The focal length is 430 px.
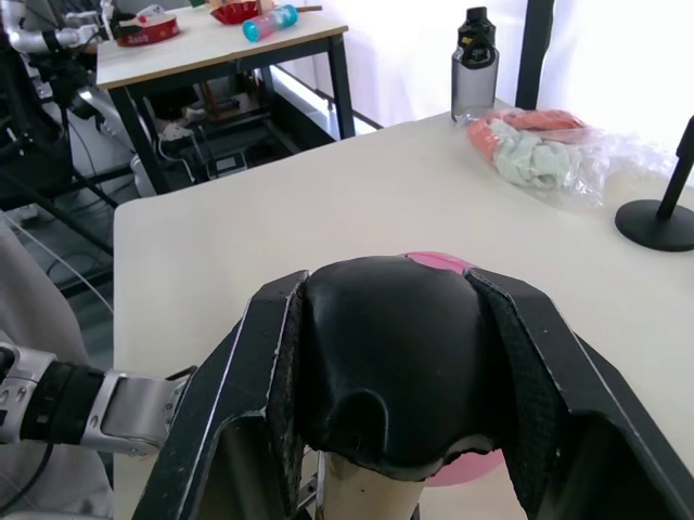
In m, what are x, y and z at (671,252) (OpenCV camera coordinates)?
(0.400, -0.002, 0.520)

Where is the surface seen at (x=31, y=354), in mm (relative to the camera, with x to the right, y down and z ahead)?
(-251, 79, 329)

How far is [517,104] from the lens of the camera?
100.2 cm

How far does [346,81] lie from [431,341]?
5.376 ft

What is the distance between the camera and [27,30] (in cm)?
142.9

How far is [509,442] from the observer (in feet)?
0.234

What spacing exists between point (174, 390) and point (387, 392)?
33.4 centimetres

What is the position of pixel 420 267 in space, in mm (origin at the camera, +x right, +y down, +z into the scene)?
(14, 2, 83)

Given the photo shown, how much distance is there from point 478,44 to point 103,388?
776mm

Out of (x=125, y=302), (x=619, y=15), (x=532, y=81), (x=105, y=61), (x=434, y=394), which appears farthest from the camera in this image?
(x=105, y=61)

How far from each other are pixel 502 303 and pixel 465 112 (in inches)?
32.85

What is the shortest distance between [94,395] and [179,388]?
6.2cm

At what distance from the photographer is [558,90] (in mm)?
916

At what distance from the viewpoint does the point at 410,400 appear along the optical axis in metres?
0.063

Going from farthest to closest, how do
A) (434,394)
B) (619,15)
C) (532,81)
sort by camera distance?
1. (532,81)
2. (619,15)
3. (434,394)

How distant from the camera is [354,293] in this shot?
76 mm

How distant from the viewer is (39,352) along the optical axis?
33.5cm

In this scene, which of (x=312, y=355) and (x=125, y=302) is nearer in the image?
(x=312, y=355)

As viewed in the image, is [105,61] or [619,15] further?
[105,61]

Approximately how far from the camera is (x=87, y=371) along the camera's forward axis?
0.337m

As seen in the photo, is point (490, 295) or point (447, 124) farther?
point (447, 124)

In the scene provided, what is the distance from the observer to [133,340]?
1.675 ft
